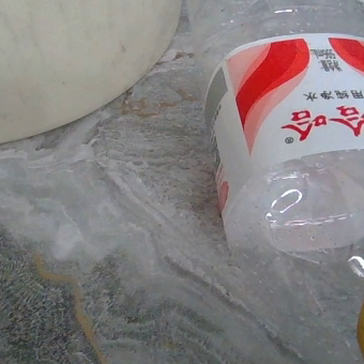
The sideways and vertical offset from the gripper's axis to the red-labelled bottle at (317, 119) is five centimetres right and three centimetres up.
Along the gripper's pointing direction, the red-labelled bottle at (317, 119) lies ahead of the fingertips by four centimetres.
